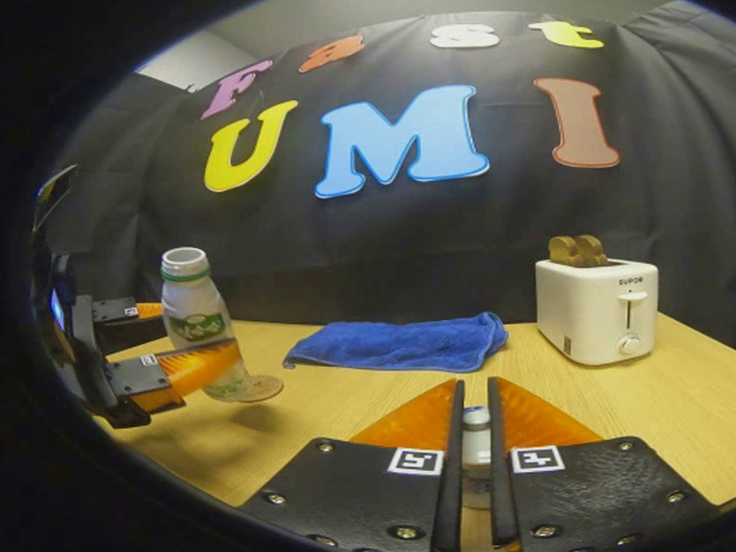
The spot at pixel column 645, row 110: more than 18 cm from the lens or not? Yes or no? yes
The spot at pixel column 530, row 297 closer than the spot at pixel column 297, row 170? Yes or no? yes
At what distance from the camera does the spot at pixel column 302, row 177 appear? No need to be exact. approximately 65 cm
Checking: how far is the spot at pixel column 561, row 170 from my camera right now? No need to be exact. approximately 45 cm
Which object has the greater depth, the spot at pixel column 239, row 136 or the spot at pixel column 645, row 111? the spot at pixel column 239, row 136
